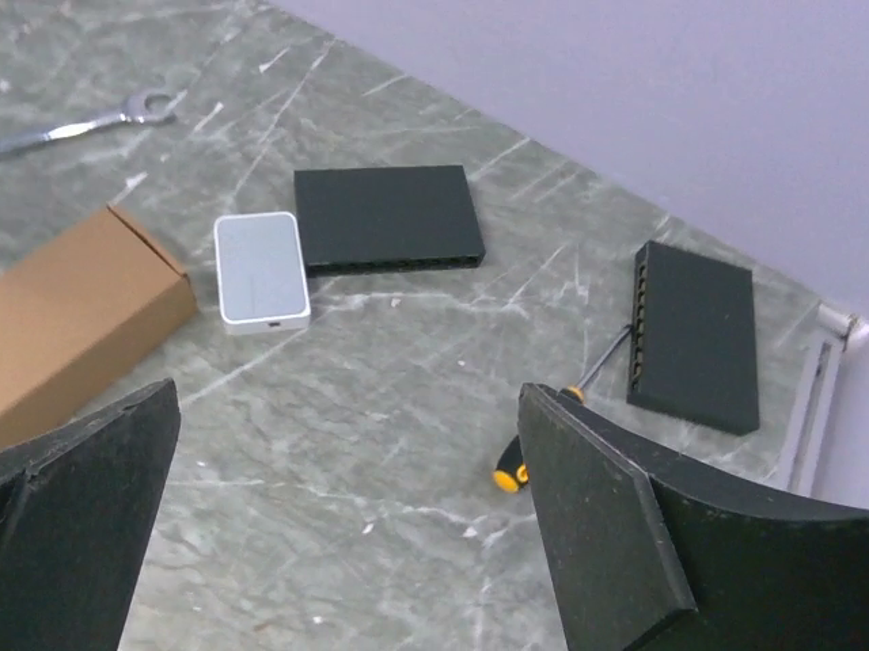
To grasp the small white case at x=262, y=288, the gripper must open about 6.9 centimetres.
Looking at the box at x=27, y=349 and the small white case at x=262, y=288, the one further back is the small white case.
A string stretched from the box at x=27, y=349 to the small white case at x=262, y=288 would measure 17.1 centimetres.
